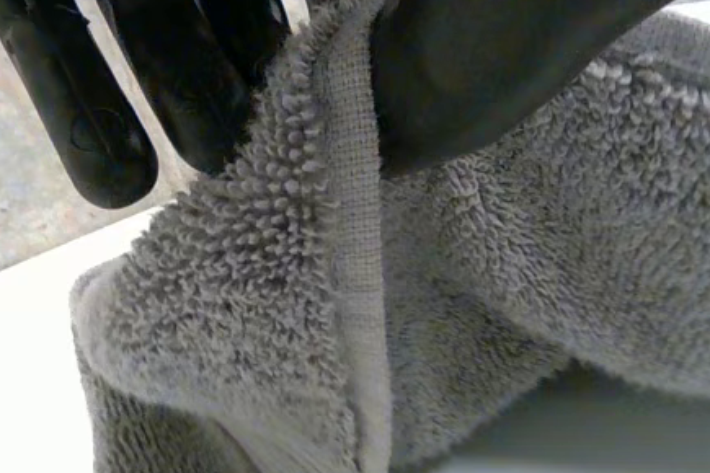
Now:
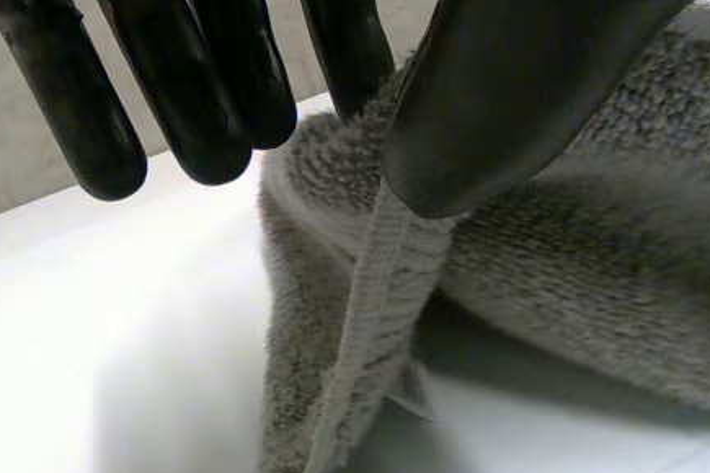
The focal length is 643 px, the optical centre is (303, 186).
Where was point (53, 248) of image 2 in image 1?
out of view
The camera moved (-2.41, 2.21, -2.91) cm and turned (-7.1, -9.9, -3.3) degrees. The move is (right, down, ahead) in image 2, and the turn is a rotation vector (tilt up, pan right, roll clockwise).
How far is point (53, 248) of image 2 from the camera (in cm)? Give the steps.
Match in image 1: out of view, so can't triangulate
Depth by eye ≈ 47.7 cm
